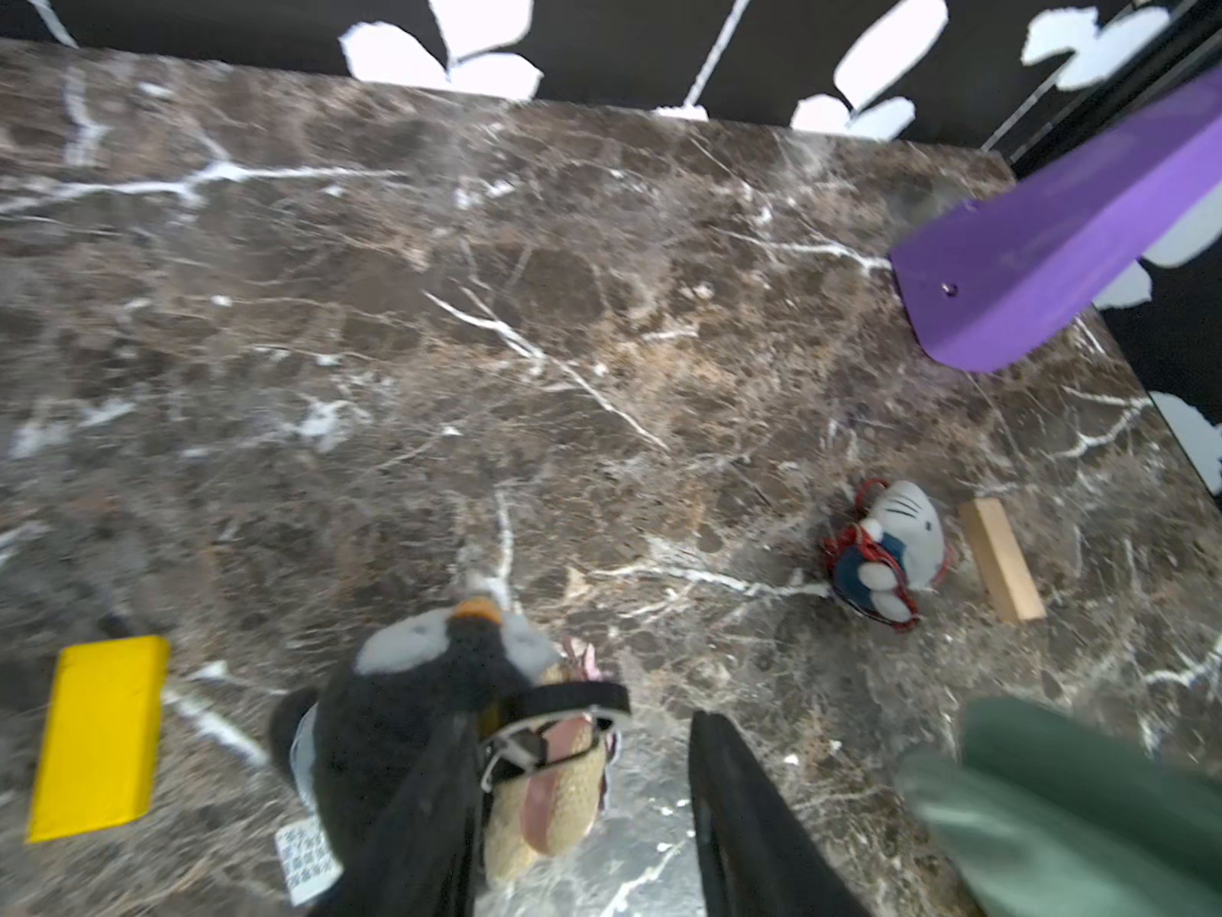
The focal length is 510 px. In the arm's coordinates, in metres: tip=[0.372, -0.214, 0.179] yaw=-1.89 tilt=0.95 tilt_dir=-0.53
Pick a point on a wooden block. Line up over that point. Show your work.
Wooden block: at (984, 517)
Where the gripper would land: (587, 735)
Offset right in the picture ≈ 0.324 m
Offset up in the picture ≈ 0.115 m
Picture right, in the arm's axes = (cos(yaw), sin(yaw)) = (cos(-1.89), sin(-1.89)) = (-0.314, -0.949)
Picture up, in the arm's axes = (-sin(yaw), cos(yaw)) = (0.949, -0.314)
Move = offset right × picture right + offset up × picture up = 0.324 × (-0.314, -0.949) + 0.115 × (0.949, -0.314) = (0.007, -0.344) m
New position = tip + move = (0.372, -0.214) + (0.007, -0.344) = (0.379, -0.558) m
Distance to move = √(0.007² + (-0.344)²) = 0.344 m
Lined up already (within 0.02 m)? 0.344 ≥ 0.02, so no
